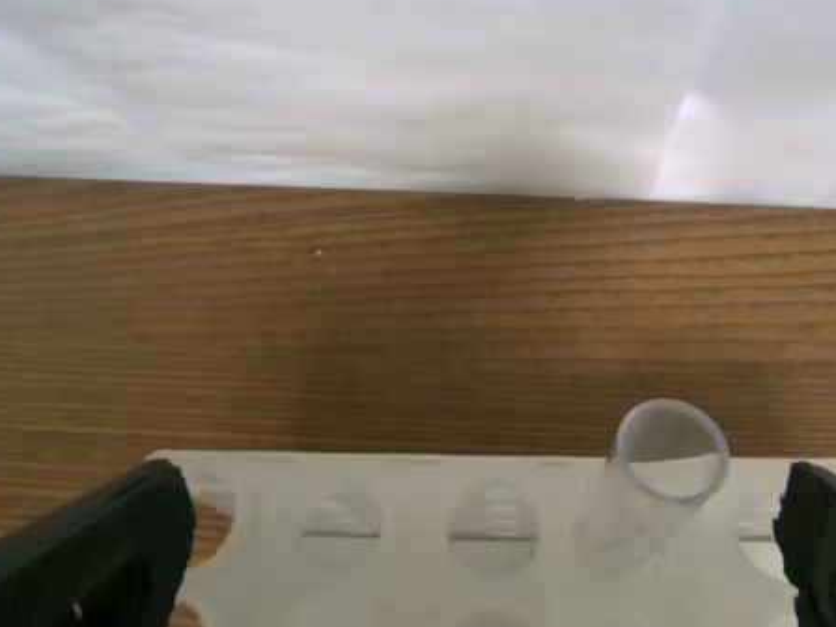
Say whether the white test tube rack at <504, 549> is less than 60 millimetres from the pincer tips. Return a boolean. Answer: true
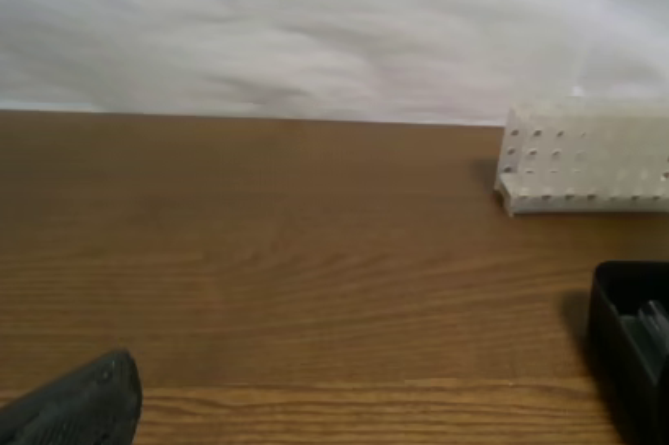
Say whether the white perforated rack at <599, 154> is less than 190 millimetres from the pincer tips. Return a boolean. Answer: false
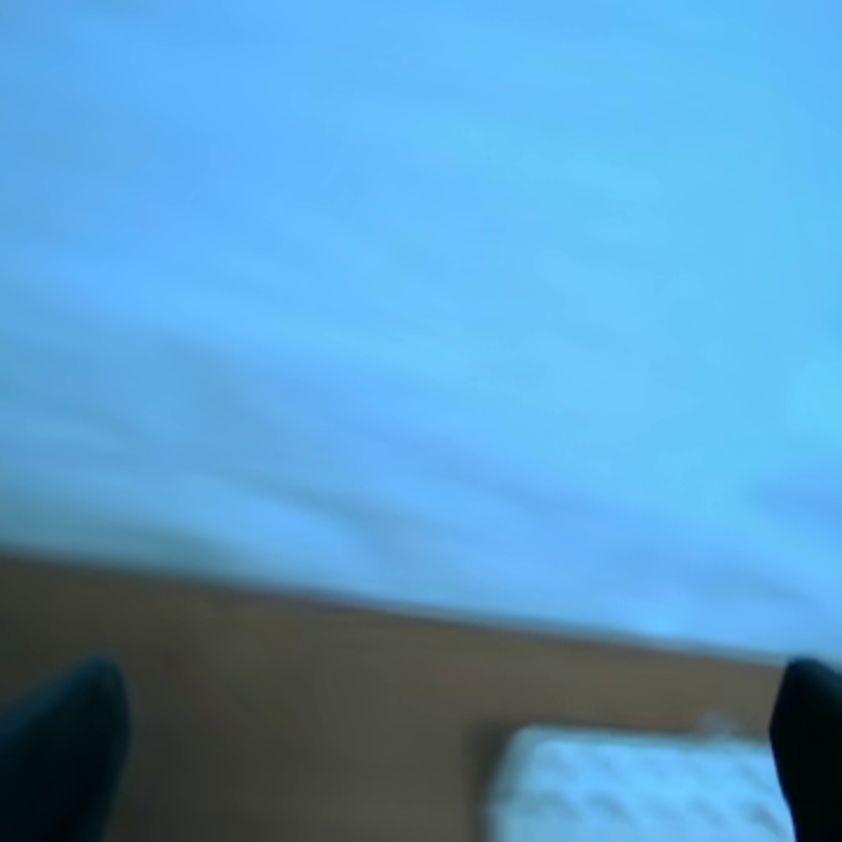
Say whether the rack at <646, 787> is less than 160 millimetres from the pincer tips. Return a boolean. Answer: false
